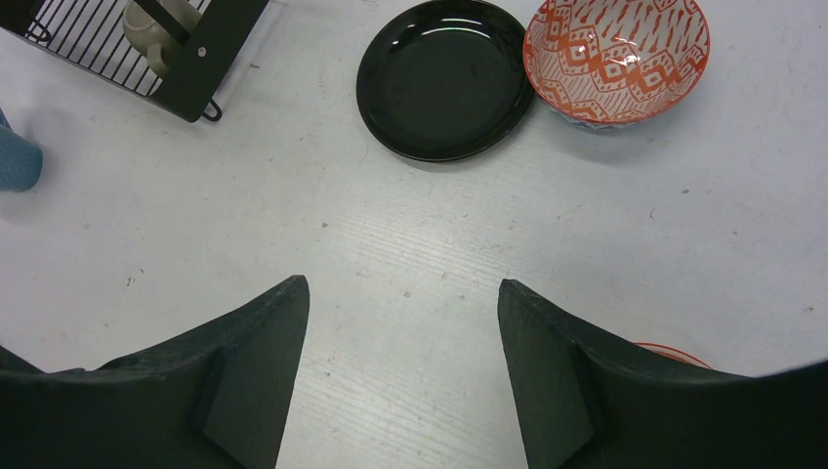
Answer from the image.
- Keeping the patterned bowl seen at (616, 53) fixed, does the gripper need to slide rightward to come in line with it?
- yes
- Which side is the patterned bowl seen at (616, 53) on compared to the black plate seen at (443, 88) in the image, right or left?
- right
